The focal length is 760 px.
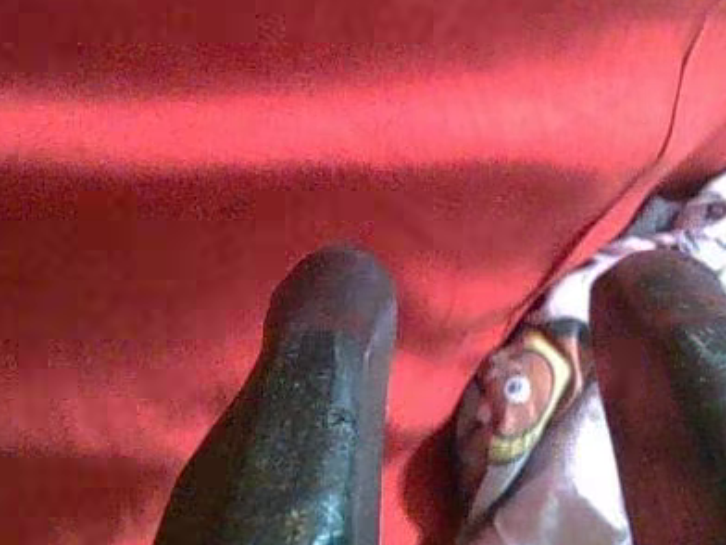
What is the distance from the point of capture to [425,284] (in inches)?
7.27

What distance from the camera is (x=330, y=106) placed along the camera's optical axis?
0.117 meters

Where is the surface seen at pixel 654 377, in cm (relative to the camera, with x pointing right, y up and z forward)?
(3.1, -1.1, 7.7)

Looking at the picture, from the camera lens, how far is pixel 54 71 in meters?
0.089

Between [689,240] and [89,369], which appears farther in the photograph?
[689,240]

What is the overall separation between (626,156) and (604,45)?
5.8cm

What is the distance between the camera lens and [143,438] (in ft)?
0.475

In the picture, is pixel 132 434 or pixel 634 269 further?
pixel 132 434

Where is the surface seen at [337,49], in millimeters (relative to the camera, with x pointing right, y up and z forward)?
(-4, 33, 110)

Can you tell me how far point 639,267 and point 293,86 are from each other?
0.183ft

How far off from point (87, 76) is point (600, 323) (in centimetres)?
7.4

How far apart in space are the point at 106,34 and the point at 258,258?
0.168 feet

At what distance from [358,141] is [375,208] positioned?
20 mm

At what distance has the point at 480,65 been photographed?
0.434ft

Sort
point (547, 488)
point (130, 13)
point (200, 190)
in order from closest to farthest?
point (130, 13) → point (200, 190) → point (547, 488)

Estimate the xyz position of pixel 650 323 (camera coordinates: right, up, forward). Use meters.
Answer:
(0.032, -0.006, 0.080)

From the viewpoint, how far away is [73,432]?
0.439ft

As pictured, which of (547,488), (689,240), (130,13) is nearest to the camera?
(130,13)

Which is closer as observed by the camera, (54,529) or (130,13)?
(130,13)

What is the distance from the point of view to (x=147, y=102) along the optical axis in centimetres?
9.8

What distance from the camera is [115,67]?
9.3cm

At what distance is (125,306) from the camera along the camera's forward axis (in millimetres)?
122

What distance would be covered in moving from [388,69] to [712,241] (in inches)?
14.45
